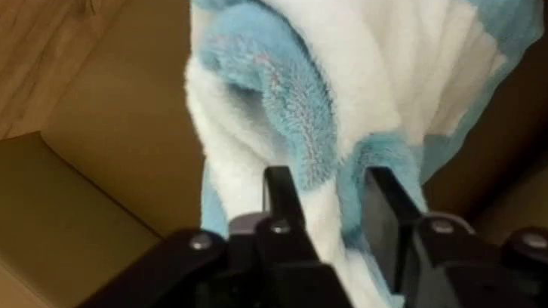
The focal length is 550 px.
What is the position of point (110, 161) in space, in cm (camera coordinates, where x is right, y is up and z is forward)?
(-21.8, -1.1, 72.5)

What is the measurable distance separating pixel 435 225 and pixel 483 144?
538 millimetres

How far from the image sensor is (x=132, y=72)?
0.708 m

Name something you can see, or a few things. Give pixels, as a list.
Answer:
- striped blue-and-white towel (361,36)

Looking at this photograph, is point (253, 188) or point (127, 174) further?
point (127, 174)

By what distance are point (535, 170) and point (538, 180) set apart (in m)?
0.031

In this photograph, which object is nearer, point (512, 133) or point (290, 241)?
point (290, 241)

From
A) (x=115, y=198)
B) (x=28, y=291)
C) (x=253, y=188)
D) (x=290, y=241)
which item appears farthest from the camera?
(x=115, y=198)

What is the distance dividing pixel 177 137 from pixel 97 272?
0.202m

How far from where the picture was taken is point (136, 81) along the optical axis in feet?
2.322

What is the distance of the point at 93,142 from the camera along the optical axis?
2.390ft

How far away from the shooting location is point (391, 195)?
15.5 centimetres

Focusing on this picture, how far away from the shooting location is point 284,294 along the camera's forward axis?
0.317 ft

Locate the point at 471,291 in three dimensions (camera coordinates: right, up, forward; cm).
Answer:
(3.5, -2.4, 10.0)

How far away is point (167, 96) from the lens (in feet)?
2.294

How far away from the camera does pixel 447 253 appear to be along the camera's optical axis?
0.123m

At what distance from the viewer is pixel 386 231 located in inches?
6.18

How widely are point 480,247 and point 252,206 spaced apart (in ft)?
0.352
